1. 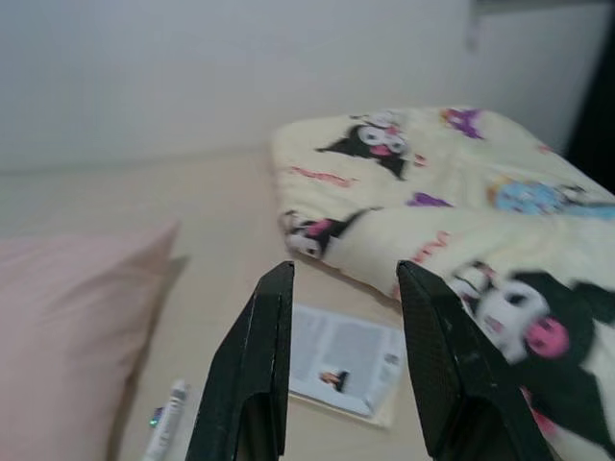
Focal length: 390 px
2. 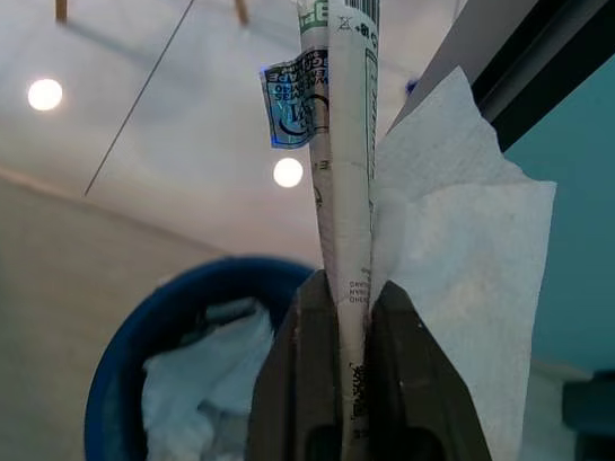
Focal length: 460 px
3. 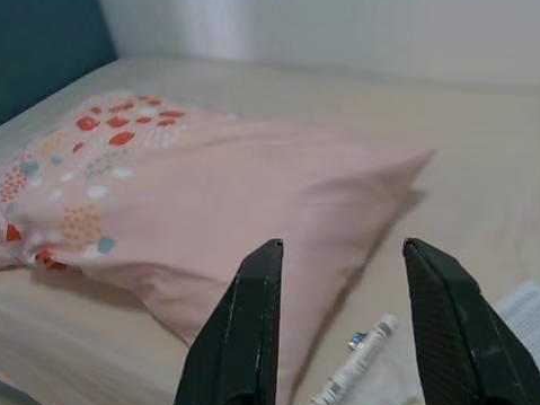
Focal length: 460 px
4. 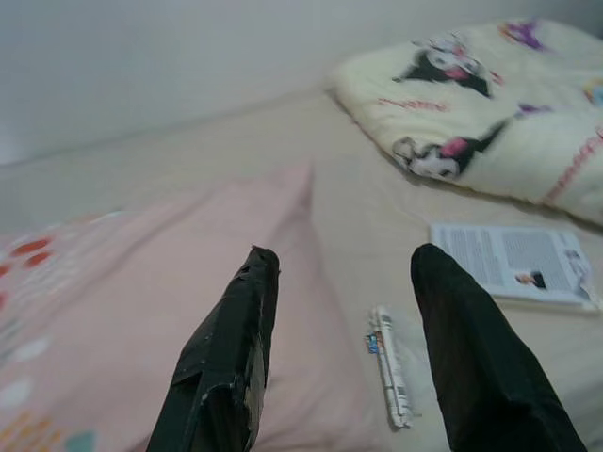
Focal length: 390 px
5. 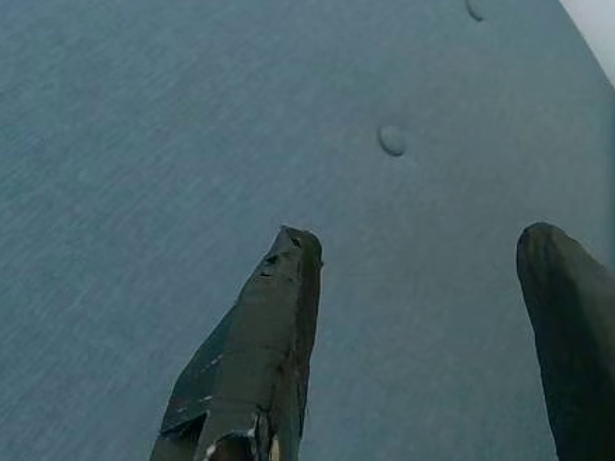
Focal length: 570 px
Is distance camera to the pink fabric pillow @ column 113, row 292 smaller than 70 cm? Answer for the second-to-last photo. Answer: Yes.
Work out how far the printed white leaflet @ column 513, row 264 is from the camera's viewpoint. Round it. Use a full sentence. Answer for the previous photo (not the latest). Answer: The distance from the camera to the printed white leaflet @ column 513, row 264 comes out to 54 cm.
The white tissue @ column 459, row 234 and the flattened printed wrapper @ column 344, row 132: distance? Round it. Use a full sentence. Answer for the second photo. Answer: The actual distance between the white tissue @ column 459, row 234 and the flattened printed wrapper @ column 344, row 132 is close to 6 cm.
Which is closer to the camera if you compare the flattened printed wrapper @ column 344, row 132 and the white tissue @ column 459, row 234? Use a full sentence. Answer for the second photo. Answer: Of the two, the flattened printed wrapper @ column 344, row 132 and the white tissue @ column 459, row 234, the one nearest the camera is the flattened printed wrapper.
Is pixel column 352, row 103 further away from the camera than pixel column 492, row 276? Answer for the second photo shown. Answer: No.
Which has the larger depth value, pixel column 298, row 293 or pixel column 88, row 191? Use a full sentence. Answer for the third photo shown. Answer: Of pixel column 298, row 293 and pixel column 88, row 191, the one farther from the camera is pixel column 88, row 191.
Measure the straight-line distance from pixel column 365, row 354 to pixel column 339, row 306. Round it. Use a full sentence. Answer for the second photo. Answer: The real-world distance between pixel column 365, row 354 and pixel column 339, row 306 is approximately 1 cm.
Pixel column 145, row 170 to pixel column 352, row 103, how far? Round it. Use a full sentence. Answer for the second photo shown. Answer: Measured in 3D, the distance from pixel column 145, row 170 to pixel column 352, row 103 is 79 cm.
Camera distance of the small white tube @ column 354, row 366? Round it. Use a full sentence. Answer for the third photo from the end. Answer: From the lens, the small white tube @ column 354, row 366 is about 49 cm away.
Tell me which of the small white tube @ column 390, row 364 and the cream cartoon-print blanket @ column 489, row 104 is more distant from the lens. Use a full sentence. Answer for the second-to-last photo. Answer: Of the pair the small white tube @ column 390, row 364 and the cream cartoon-print blanket @ column 489, row 104, the one farther out is the cream cartoon-print blanket.
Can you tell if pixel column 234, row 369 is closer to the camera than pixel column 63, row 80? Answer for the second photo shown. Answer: Yes.
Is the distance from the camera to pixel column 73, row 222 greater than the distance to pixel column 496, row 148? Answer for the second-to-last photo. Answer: No.
